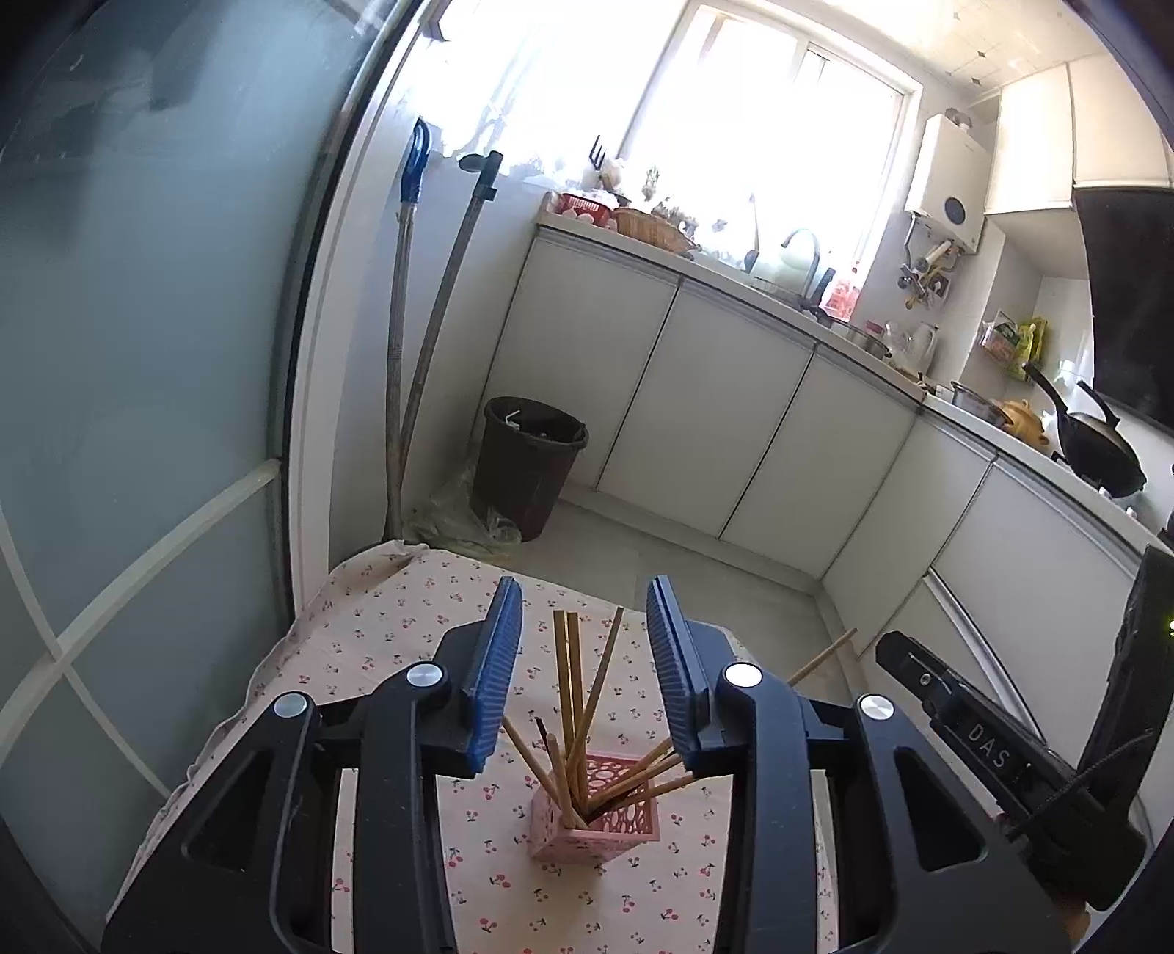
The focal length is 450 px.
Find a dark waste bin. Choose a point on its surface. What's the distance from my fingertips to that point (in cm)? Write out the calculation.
Where the fingertips would meet: pixel (586, 597), depth ~ 13.1 cm
Dark waste bin: pixel (523, 465), depth ~ 100.5 cm
Forward = object depth - fingertip depth = 100.5 - 13.1 = 87.4 cm
Right of the fingertips ~ -14.1 cm
Down from the fingertips ~ -6.6 cm
Straight-line distance = sqrt(forward**2 + right**2 + down**2) = sqrt(87.4**2 + (-14.1)**2 + (-6.6)**2) = 88.8 cm
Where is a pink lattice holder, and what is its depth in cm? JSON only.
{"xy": [556, 846], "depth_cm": 25.9}
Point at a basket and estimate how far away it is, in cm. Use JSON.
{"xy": [633, 223], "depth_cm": 110.4}
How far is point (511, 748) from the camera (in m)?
0.377
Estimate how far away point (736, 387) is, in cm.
113.9
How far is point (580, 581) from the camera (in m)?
1.079
